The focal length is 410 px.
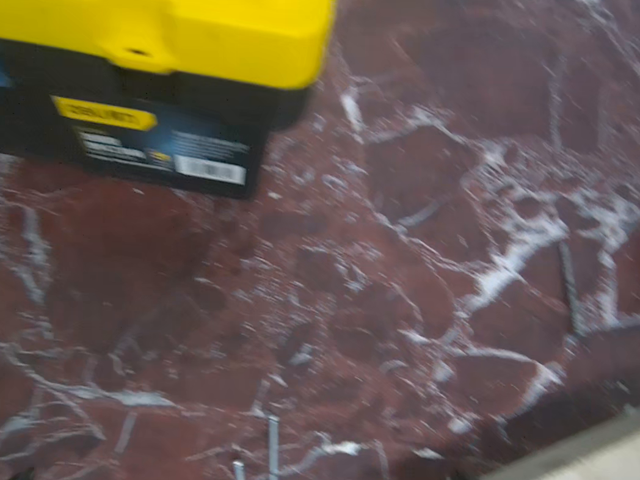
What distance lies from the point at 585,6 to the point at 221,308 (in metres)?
0.47

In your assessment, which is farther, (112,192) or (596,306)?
(596,306)

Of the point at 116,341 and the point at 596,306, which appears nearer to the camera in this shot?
the point at 116,341

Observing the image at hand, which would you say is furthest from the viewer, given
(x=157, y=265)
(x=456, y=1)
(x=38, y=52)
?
(x=456, y=1)

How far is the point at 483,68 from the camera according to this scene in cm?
41.4

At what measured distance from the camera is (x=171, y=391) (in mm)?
238

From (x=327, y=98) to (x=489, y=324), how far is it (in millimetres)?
204

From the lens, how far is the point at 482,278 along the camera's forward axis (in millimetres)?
325

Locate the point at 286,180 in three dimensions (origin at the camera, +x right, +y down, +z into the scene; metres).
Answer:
(-0.028, -0.042, 0.317)

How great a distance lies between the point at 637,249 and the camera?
37.0 centimetres

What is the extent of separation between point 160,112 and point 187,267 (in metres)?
0.10

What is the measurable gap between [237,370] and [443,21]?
1.183ft

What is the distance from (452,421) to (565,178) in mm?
217

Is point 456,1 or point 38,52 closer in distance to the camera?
point 38,52

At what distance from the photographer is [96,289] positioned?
0.814ft

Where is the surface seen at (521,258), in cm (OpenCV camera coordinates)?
(14.3, 1.4, 34.0)

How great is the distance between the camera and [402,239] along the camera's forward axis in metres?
0.32

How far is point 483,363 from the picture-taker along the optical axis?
0.978 ft

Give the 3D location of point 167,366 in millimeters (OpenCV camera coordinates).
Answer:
(-96, 74, 242)

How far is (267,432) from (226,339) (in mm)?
58

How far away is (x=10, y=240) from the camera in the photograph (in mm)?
245

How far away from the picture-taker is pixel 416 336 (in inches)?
11.56

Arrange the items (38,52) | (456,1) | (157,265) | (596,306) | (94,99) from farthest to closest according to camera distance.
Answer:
1. (456,1)
2. (596,306)
3. (157,265)
4. (94,99)
5. (38,52)
